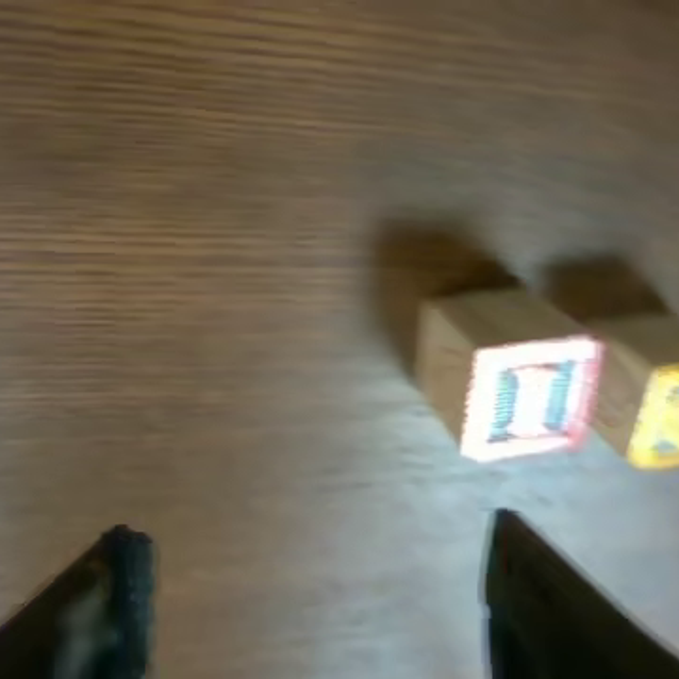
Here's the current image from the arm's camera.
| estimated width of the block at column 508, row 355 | 4.5 cm |
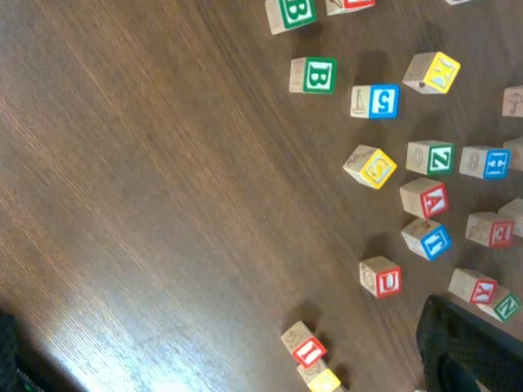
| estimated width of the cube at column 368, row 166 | 4.1 cm |
